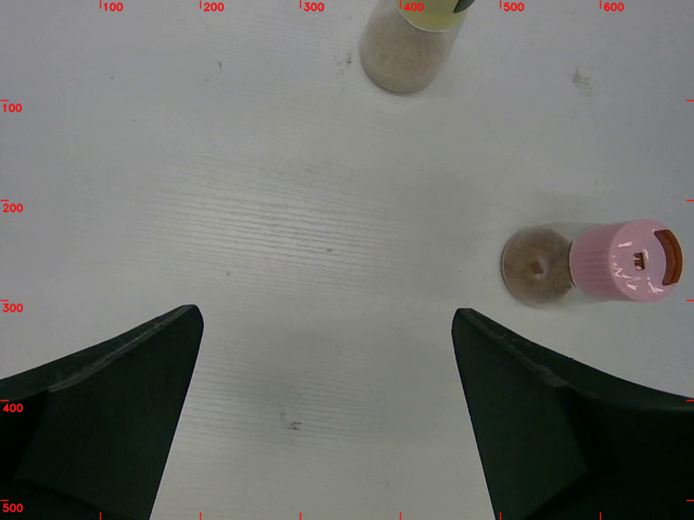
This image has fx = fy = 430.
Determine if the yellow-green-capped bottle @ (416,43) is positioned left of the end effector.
no
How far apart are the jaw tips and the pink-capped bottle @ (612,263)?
0.173 m from the fingertips.
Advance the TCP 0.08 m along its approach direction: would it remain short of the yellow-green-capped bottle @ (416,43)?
yes
